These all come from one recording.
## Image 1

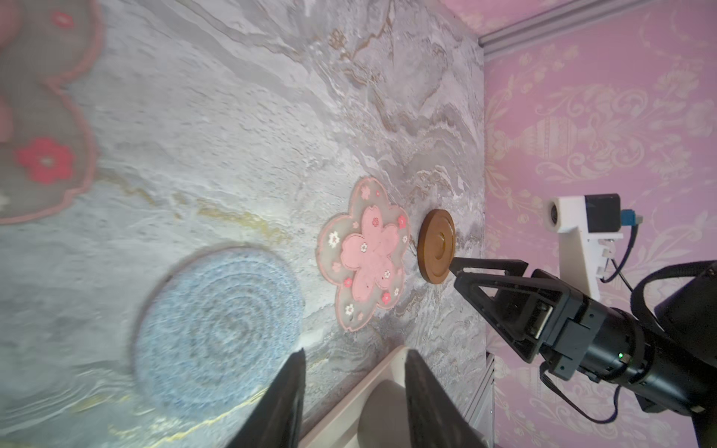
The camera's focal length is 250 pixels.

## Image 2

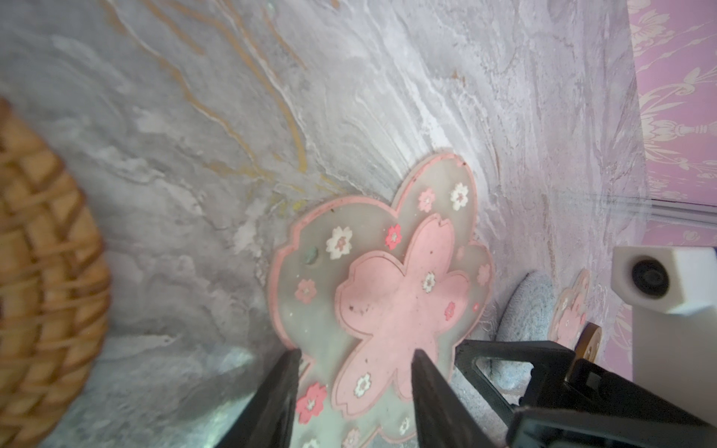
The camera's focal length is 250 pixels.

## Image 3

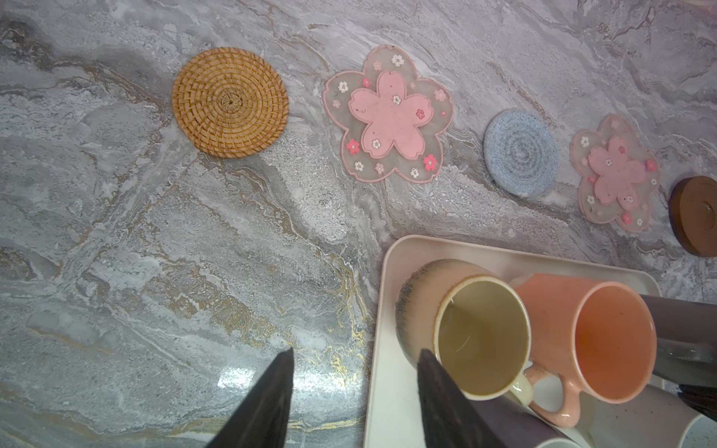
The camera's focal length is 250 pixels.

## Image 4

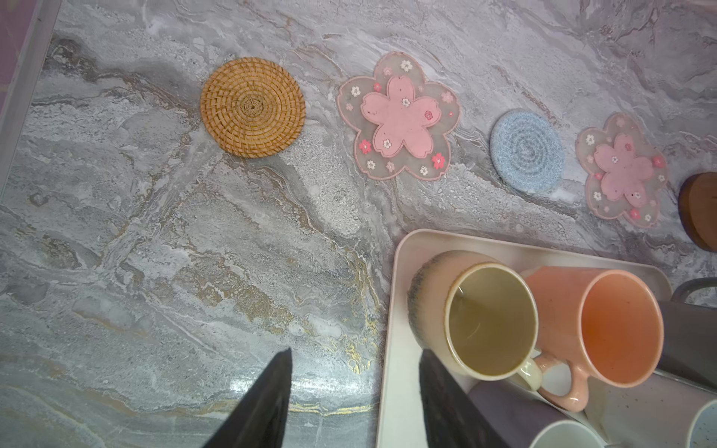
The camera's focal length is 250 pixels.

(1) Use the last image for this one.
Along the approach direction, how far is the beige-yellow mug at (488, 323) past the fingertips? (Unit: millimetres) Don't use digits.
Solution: one hundred thirteen millimetres
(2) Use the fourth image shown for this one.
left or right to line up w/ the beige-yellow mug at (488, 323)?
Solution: right
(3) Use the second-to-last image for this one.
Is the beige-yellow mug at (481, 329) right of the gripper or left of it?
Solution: right
